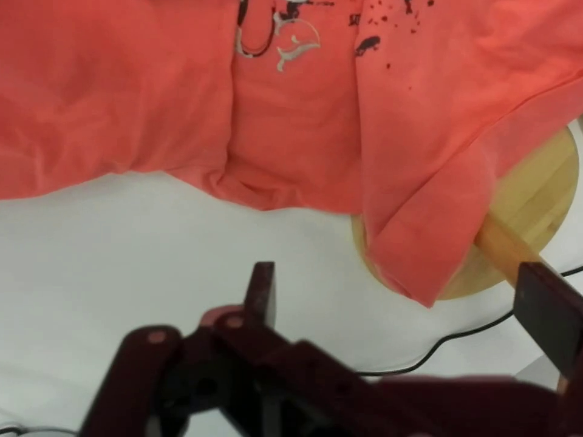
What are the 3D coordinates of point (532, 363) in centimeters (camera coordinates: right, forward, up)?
(24.0, 43.5, -14.5)

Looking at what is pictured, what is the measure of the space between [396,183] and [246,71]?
10.7 centimetres

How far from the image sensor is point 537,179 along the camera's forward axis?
0.30m

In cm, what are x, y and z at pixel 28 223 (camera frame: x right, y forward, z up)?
(-15.7, 27.3, -0.3)

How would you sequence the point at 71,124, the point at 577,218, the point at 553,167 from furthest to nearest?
the point at 577,218 → the point at 553,167 → the point at 71,124

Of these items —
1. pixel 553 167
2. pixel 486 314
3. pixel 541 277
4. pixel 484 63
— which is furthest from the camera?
pixel 486 314

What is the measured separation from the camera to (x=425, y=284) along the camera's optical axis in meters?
0.27

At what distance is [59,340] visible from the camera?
12.66 inches

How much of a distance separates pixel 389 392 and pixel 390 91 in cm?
18.9

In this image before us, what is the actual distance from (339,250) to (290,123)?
4.14 inches

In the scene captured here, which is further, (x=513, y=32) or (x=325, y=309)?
(x=325, y=309)

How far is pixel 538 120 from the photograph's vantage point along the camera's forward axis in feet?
0.84

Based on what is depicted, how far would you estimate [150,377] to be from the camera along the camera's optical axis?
0.10 metres

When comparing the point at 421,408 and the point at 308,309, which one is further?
the point at 308,309

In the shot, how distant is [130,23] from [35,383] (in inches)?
10.78

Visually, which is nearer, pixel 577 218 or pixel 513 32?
pixel 513 32

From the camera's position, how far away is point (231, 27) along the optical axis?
226 mm

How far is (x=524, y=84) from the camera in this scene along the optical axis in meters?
0.26

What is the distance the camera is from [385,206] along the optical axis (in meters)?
0.27

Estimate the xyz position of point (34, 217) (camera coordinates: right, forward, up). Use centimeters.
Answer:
(-15.3, 27.2, 0.0)

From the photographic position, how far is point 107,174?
0.868 feet

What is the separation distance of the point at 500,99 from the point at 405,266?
0.12 m

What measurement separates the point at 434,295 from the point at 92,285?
0.22 meters
